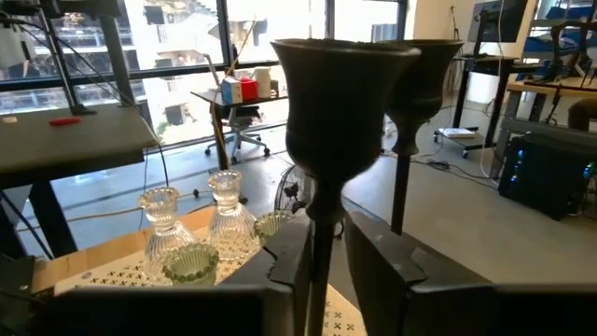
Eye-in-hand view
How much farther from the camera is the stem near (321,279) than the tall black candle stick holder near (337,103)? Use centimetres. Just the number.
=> 2.3
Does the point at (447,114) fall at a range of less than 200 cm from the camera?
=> No
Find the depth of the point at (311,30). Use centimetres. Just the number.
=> 377.2
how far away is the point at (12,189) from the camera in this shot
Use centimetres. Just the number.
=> 76.0
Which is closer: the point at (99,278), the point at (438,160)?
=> point at (99,278)
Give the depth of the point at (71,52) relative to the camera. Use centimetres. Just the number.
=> 274.8
